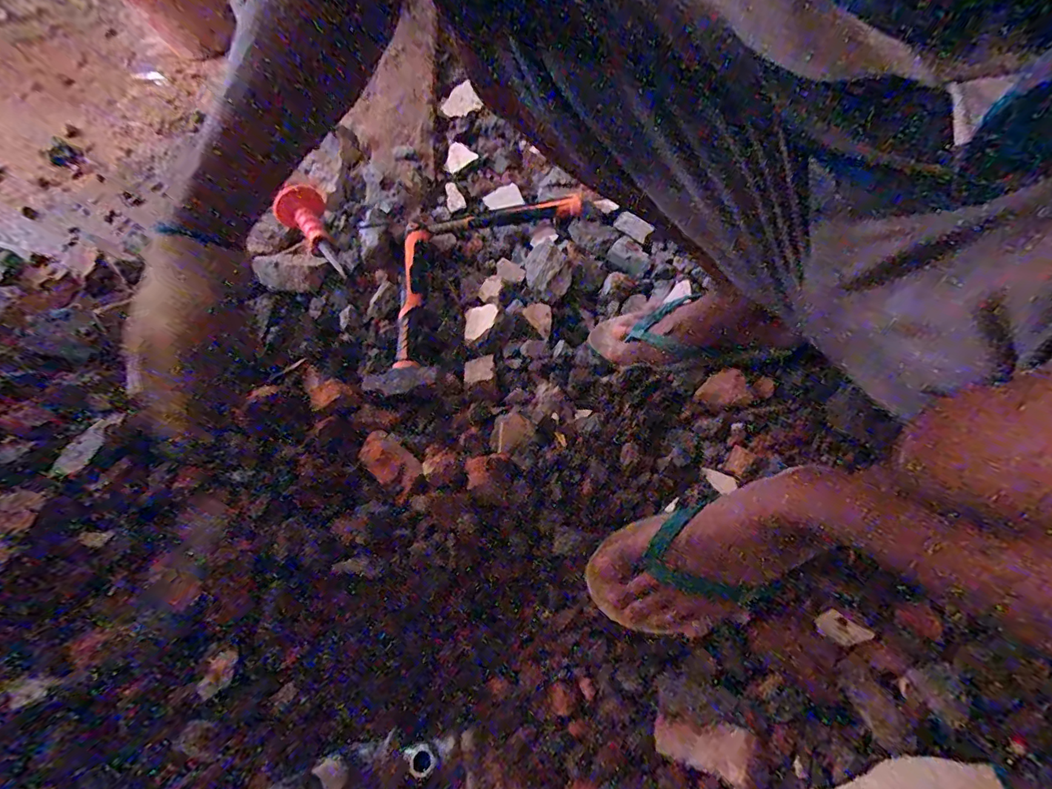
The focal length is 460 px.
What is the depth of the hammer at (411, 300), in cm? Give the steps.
Edge pixels: (432, 231), (384, 395)
Real span parallel to the image plane ≈ 23.8 cm
Apparent span = √((432 - 384)² + (395 - 231)²) = 171 px
Depth = focal length · real span / apparent span = 460 · 23.8 / 171 = 64.0 cm
